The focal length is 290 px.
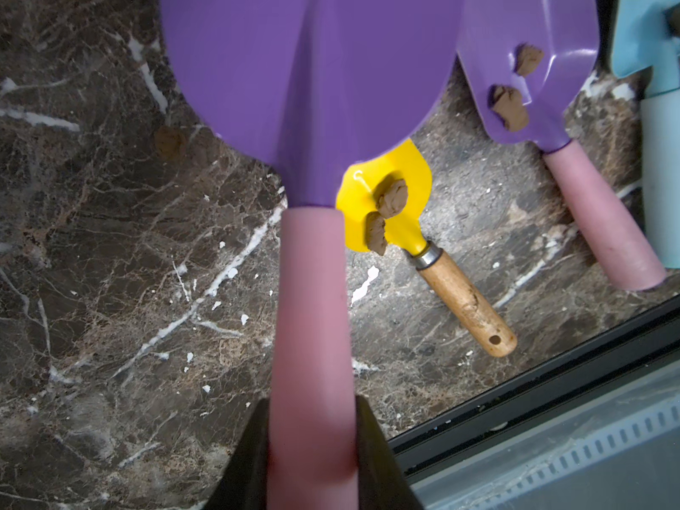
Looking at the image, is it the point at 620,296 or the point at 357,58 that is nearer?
the point at 357,58

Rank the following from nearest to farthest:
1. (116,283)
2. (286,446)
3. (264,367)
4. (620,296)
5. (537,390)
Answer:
(286,446), (116,283), (264,367), (620,296), (537,390)

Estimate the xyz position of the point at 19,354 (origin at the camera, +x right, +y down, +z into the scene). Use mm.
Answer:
(-247, 72, 193)

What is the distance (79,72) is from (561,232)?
0.33 meters

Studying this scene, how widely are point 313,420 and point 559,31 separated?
22.1 cm

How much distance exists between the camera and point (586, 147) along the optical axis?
0.672 ft

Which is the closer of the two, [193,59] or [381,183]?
[193,59]

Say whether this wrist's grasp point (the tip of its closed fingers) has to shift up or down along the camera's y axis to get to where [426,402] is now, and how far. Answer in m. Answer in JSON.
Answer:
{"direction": "down", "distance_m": 0.069}

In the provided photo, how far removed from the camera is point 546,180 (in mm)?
208

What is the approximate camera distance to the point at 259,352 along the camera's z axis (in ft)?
0.72

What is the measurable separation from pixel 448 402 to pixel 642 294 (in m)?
0.16

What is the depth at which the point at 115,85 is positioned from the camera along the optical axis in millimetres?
151

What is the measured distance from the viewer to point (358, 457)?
6.8 centimetres

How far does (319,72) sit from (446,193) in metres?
0.15

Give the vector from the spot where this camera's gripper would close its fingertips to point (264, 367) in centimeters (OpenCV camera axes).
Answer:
(-5.0, 3.6, 12.9)

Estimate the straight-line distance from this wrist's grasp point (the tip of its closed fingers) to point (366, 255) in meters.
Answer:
0.12

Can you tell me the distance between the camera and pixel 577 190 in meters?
0.20

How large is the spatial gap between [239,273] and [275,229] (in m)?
0.04

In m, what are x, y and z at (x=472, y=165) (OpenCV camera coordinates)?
(0.085, -0.055, 0.198)

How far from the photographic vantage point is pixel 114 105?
153mm

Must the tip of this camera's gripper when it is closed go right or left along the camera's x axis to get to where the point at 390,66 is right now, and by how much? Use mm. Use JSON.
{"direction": "right", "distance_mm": 24}

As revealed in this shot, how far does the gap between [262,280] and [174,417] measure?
141mm

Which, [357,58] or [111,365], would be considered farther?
[111,365]

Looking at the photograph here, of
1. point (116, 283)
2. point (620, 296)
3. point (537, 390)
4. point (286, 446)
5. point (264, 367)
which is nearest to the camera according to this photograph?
point (286, 446)

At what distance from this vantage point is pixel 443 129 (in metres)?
0.19

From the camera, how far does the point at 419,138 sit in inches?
7.36

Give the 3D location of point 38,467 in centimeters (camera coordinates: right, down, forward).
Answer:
(-26.8, 17.8, 22.7)
